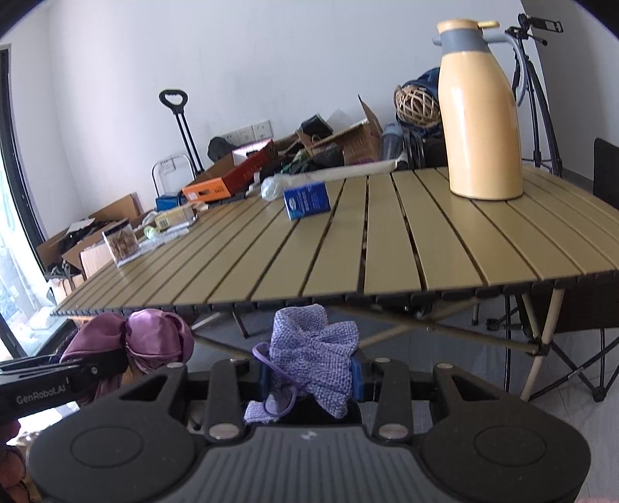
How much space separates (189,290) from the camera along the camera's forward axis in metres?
0.366

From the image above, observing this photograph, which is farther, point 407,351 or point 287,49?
point 287,49

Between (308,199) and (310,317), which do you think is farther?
(308,199)

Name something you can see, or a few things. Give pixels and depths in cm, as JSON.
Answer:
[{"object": "knit cloth", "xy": [313, 352], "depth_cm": 12.2}]

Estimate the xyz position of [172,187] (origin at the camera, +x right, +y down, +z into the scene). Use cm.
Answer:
(-79.5, -52.6, 146.1)

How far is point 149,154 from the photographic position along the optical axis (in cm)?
137.2

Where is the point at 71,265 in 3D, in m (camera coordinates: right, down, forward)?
(-1.325, -0.076, 1.183)

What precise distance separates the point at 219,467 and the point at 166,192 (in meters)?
1.741

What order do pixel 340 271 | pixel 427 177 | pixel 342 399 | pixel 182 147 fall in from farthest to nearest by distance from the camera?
pixel 182 147, pixel 427 177, pixel 340 271, pixel 342 399

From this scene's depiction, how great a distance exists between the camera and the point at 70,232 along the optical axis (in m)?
1.324

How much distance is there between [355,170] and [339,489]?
2.657 ft

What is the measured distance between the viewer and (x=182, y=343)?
7.32 inches

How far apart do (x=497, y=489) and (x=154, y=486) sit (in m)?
0.062

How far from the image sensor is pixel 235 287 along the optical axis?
0.336 metres

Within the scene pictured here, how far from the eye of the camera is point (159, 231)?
30.41 inches

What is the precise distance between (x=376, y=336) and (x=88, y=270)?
1.293m

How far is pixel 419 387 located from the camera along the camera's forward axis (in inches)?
3.38

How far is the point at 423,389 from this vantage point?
0.280 feet
